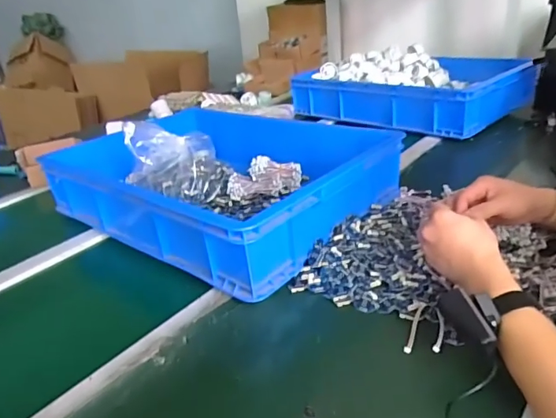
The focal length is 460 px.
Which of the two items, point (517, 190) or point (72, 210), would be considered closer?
point (517, 190)

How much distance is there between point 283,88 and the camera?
1.753 metres

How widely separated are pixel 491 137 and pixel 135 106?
1.796 metres

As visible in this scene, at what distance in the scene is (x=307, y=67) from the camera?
192.9 centimetres

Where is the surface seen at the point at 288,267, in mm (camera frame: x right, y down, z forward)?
(15, 83, 642)

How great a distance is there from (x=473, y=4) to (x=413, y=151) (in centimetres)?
92.9

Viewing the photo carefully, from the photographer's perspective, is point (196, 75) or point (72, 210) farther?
point (196, 75)

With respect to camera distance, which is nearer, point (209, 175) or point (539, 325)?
point (539, 325)

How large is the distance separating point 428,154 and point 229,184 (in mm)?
479

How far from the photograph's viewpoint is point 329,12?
1.864m

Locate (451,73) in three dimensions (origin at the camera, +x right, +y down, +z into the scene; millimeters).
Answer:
(529, -412, 1391)

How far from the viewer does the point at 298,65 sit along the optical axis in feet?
5.910

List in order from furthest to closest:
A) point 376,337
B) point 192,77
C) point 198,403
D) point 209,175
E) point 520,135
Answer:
point 192,77 > point 520,135 > point 209,175 > point 376,337 > point 198,403

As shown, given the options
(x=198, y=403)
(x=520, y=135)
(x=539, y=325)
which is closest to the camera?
(x=539, y=325)

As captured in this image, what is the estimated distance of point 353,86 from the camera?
4.209 feet

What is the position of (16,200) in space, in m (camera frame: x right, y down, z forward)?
(-0.592, -0.019, 1.032)

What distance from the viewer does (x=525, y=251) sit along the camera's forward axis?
25.83 inches

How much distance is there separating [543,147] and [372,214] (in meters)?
0.662

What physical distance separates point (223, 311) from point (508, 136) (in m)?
0.897

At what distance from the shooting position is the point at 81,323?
32.17 inches

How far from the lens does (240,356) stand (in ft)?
1.753

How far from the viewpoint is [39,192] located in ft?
3.541

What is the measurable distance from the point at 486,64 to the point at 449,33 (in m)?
0.554
